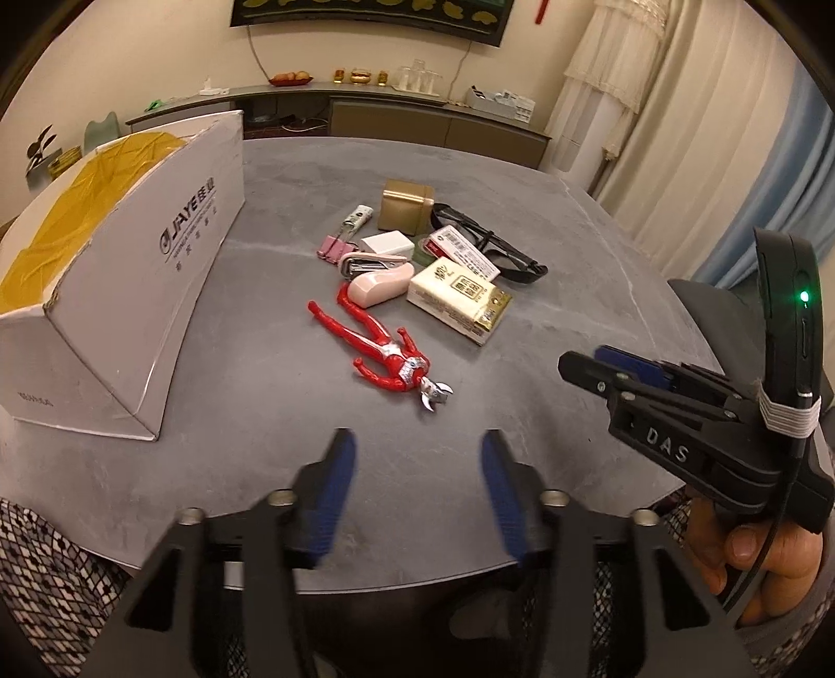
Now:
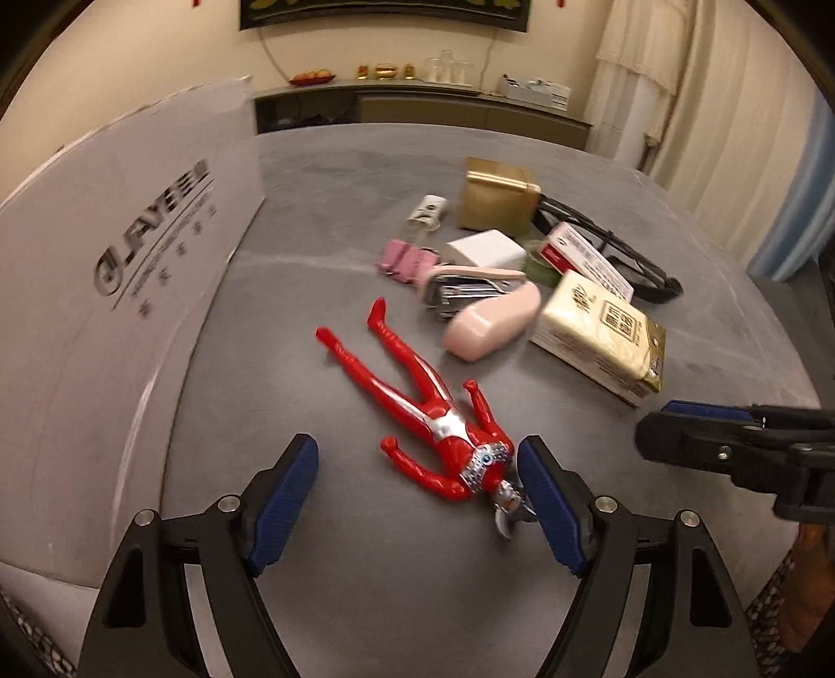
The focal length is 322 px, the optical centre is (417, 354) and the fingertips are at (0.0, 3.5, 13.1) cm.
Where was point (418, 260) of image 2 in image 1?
[342, 249]
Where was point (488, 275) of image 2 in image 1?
[380, 258]
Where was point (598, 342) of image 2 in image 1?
[445, 299]
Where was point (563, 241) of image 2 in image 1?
[442, 238]
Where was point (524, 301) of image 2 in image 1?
[401, 274]
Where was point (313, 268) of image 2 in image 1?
[277, 253]
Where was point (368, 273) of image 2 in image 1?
[312, 257]
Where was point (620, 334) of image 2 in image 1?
[464, 294]
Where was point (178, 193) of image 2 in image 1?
[198, 199]
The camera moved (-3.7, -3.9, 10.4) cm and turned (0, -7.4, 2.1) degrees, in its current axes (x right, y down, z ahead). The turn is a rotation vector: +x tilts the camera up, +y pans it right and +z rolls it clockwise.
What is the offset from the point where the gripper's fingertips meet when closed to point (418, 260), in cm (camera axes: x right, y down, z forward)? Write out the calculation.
In image 1: (342, 249)
Lens distortion: too large to triangulate
Estimated depth ~ 18.4 cm
Right of the camera = (x - centre x) * depth / focal length = (418 - 417) * 18.4 / 322 = 0.1 cm
Down from the camera = (y - centre y) * depth / focal length = (260 - 354) * 18.4 / 322 = -5.4 cm
From the fingertips = (right, down, depth) - fingertips = (0.1, -5.4, 18.4) - (0.0, 3.5, 13.1) = (0.1, -8.9, 5.3) cm
Would closing now pinch that exact spot? no
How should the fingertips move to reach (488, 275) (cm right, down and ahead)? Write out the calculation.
In image 1: (380, 258)
Lens distortion: small
Without the rotation = (380, 258) rotated by (0, 7.4, -2.1) degrees = (418, 259)
Shift in x = 418 - 488 = -70 px
Pixels from centre = 418 - 417 = 1 px
Depth = (focal length * move right - pixels from centre * move ahead) / shift = (322 * (-3.7) - 1 * 10.4) / (-70) = (-1191.4 - 10.4) / (-70) = -1201.8 / (-70) = 17.2 cm
Right of the camera ~ 3.9 cm
Down from the camera ~ -4.4 cm
From the fingertips = (right, down, depth) - fingertips = (3.9, -4.4, 17.2) - (0.0, 3.5, 13.1) = (3.9, -7.9, 4.1) cm
Would closing now pinch that exact spot? no
